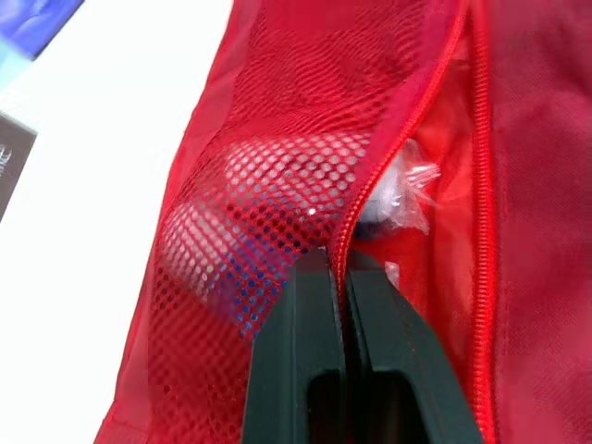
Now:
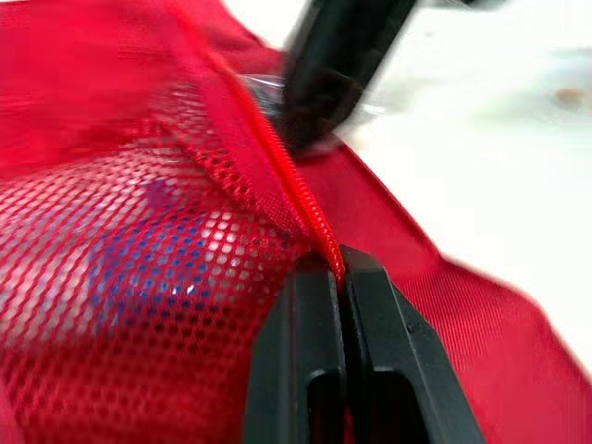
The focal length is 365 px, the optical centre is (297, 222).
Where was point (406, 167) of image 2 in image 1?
out of view
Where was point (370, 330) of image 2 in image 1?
on the gripper
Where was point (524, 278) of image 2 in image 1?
out of view
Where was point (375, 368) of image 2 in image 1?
on the gripper
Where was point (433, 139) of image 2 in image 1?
out of view
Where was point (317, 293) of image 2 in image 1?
on the gripper
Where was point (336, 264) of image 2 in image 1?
on the gripper
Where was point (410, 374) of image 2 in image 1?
on the gripper
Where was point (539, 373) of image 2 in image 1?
out of view
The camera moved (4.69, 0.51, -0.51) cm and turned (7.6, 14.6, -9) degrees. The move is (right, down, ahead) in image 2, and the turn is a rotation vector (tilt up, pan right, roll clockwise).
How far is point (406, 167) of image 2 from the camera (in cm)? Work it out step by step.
In image 1: out of view, so can't triangulate
Depth by eye ≈ 14.0 cm
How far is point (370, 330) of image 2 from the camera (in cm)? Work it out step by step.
In image 1: it moves with the camera, so can't triangulate
Depth by eye ≈ 6.2 cm
